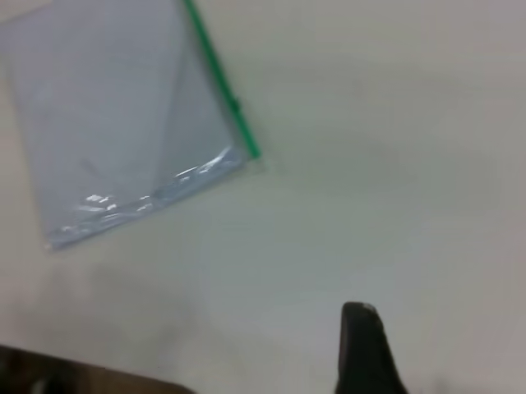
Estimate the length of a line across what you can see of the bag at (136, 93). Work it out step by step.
True size ~ 22.8 cm
Edges: (22, 137), (219, 61)
Apparent size = sqrt((219 - 22)**2 + (137 - 61)**2) = 211 px
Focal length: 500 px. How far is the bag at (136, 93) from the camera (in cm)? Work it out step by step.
Depth = focal length * true size / apparent size = 500 * 22.8 / 211 = 54.0 cm
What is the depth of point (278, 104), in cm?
51.4
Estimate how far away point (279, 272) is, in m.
0.454
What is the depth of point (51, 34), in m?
0.588
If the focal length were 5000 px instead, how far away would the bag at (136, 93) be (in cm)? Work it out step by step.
Depth = focal length * true size / apparent size = 5000 * 22.8 / 211 = 540.3 cm
